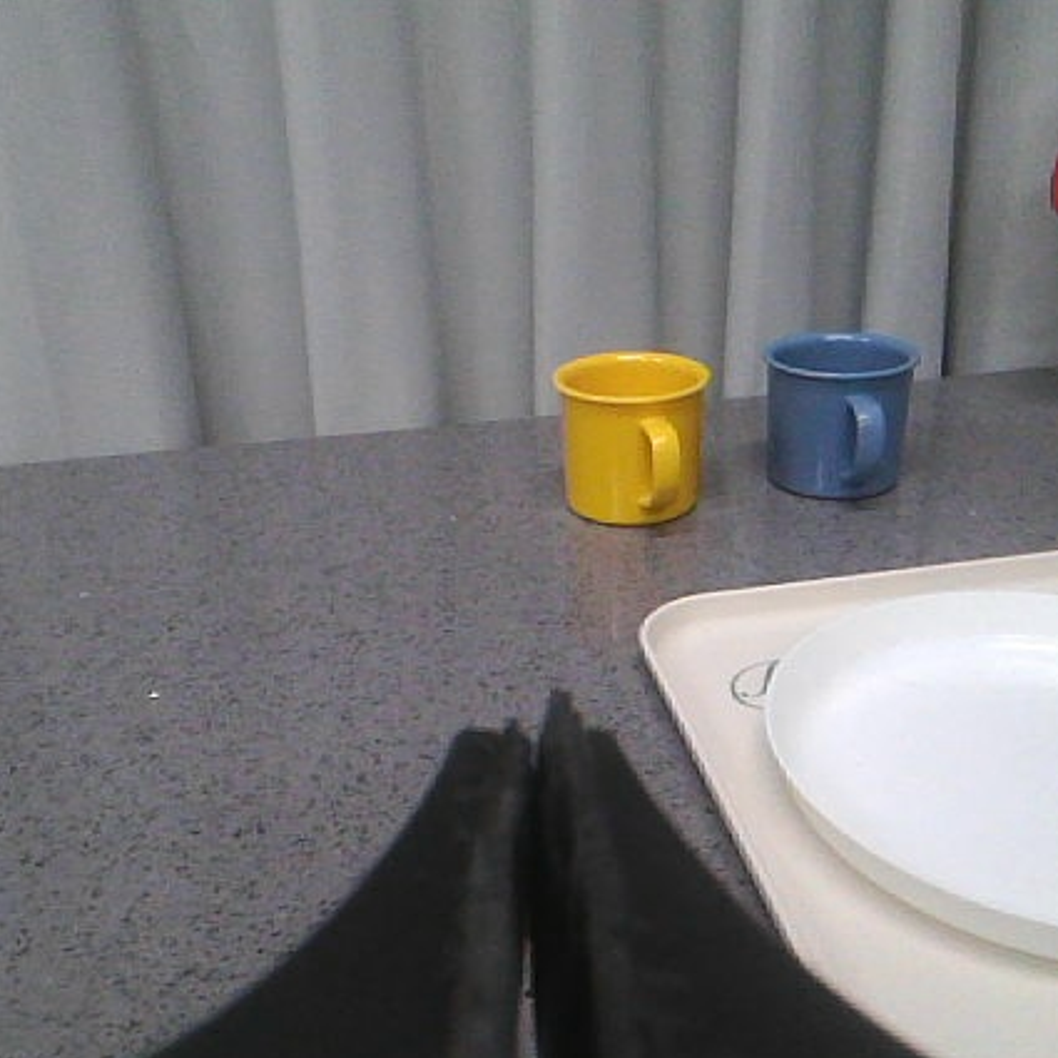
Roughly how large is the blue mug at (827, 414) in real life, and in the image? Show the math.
Real size ≈ 6.7 cm
Opposite edges: (767, 414), (907, 414)
Apparent size = 907 - 767 = 140 px
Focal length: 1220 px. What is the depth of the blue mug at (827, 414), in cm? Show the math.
Distance from the camera = focal length × real size / apparent size = 1220 × 6.7 / 140 = 58.4 cm
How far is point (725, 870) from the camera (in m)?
0.36
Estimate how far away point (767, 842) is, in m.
0.37
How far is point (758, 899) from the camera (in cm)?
35.0
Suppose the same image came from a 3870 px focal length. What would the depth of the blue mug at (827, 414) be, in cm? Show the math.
Distance from the camera = focal length × real size / apparent size = 3870 × 6.7 / 140 = 185.2 cm
